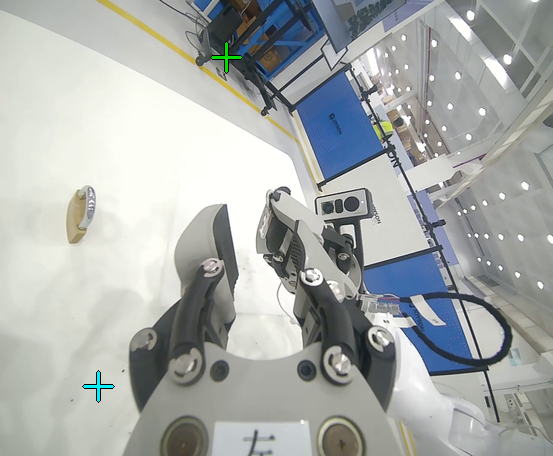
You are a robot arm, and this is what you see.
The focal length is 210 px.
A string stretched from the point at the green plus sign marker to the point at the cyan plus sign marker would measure 2721 mm.
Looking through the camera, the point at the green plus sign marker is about 2080 mm away.
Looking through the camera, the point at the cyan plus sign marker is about 178 mm away.
